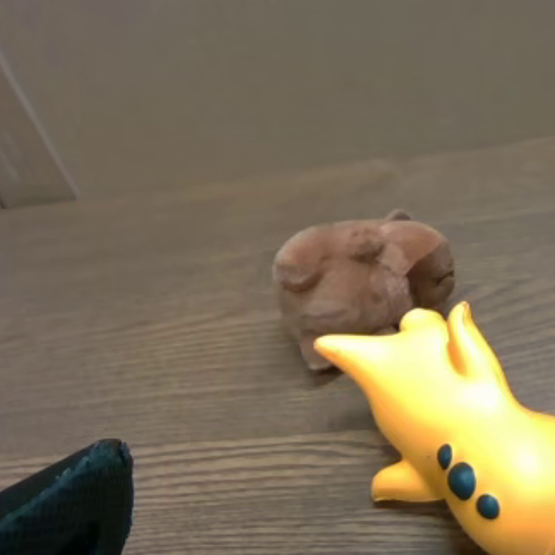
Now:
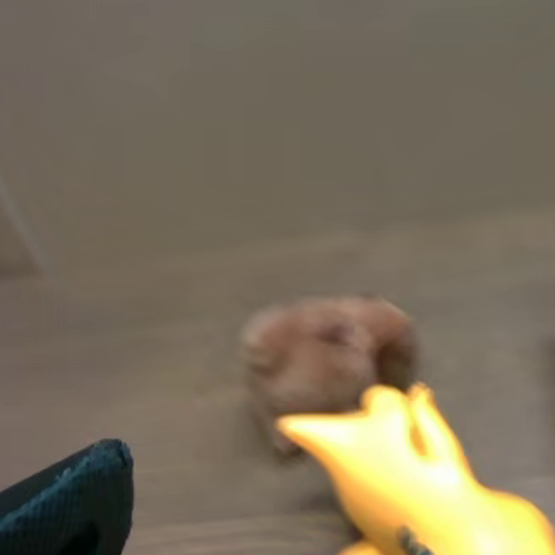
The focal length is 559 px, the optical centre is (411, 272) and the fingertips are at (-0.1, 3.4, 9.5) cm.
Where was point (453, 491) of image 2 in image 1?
[494, 411]
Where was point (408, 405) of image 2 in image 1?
[446, 323]
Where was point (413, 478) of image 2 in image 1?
[452, 398]
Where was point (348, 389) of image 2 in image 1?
[383, 309]
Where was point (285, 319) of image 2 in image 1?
[318, 236]
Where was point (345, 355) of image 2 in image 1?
[379, 275]
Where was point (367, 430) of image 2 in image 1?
[404, 349]
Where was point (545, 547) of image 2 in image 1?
out of view
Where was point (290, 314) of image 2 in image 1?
[323, 231]
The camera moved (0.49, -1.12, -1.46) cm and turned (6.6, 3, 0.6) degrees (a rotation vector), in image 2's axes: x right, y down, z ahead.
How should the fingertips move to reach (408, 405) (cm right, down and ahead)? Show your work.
Match in image 1: (446, 323)
Lens distortion: small
With the camera's turn undone = (446, 323) rotated by (-6.6, -3, -0.6) degrees = (418, 389)
Parallax in y = 389 - 405 = -16 px
Pixels from centre = 389 - 272 = 117 px
Depth = (focal length * move down - pixels from centre * move ahead) / parallax = (559 * (-1.12) - 117 * (-1.46)) / (-16) = (-626.08 - (-170.82)) / (-16) = -455.26 / (-16) = 28.5 cm
Right of the camera = (x - centre x) * depth / focal length = (408 - 411) * 28.5 / 559 = -0.2 cm
Down from the camera = (y - centre y) * depth / focal length = (405 - 272) * 28.5 / 559 = 6.8 cm
Offset = (right, down, depth) - fingertips = (-0.2, 6.8, 28.5) - (-0.1, 3.4, 9.5) = (-0.1, 3.4, 19.0) cm
Between the fingers? no
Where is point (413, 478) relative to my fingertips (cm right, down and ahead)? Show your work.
Match in image 1: (452, 398)
Lens distortion: small, but the parallax is too slight for a reliable depth
Depth: about 24.5 cm
Right of the camera = (x - centre x) * depth / focal length = (413 - 411) * 24.5 / 559 = 0.1 cm
Down from the camera = (y - centre y) * depth / focal length = (478 - 272) * 24.5 / 559 = 9.0 cm
Offset = (right, down, depth) - fingertips = (0.1, 9.0, 24.5) - (-0.1, 3.4, 9.5) = (0.2, 5.6, 15.0) cm
Between the fingers? no
